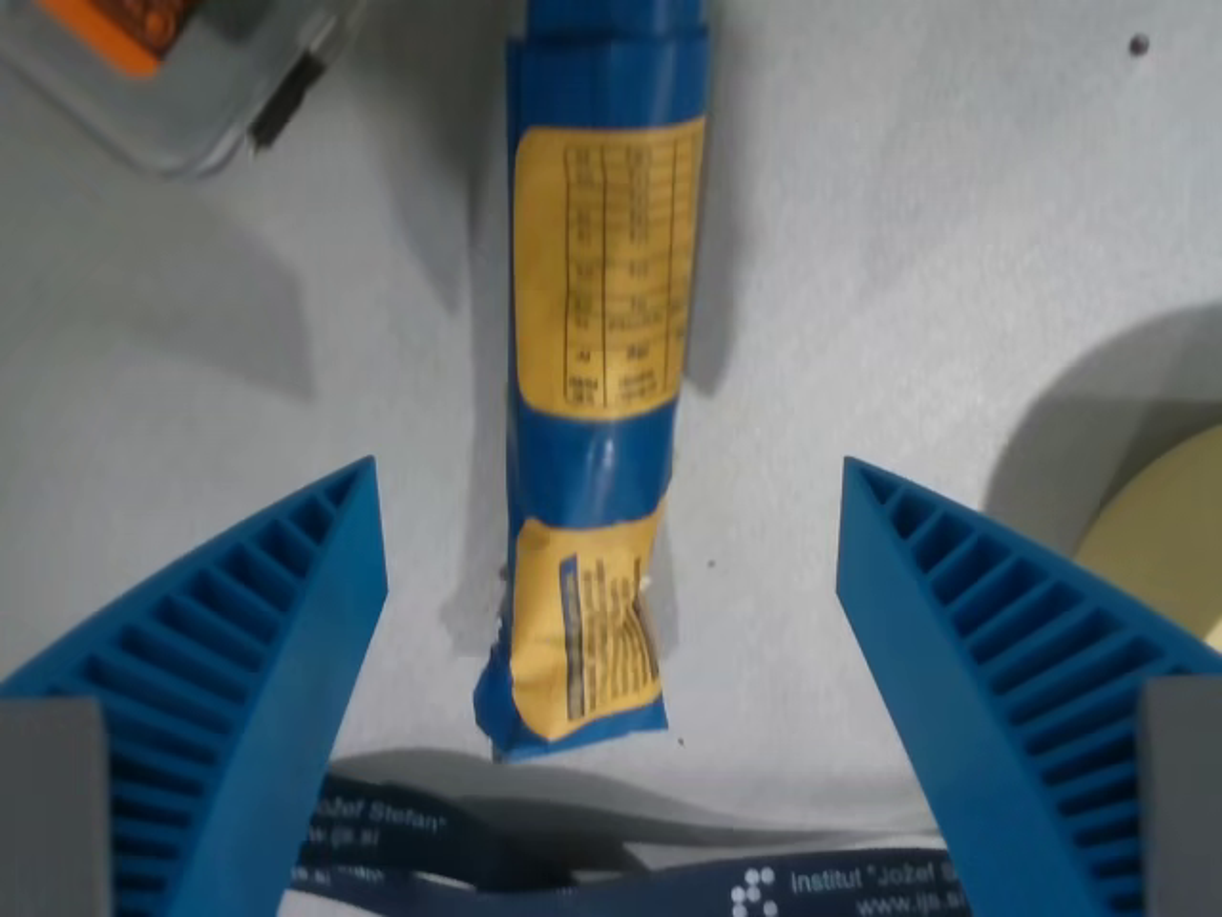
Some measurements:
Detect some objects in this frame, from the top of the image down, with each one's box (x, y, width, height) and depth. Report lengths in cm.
blue and yellow tube: [475, 0, 235, 757], 18.2 cm
clear plastic box: [0, 0, 365, 176], 20.1 cm
yellow round object: [1077, 428, 145, 222], 22.8 cm
dark blue lanyard: [292, 778, 678, 139], 26.5 cm

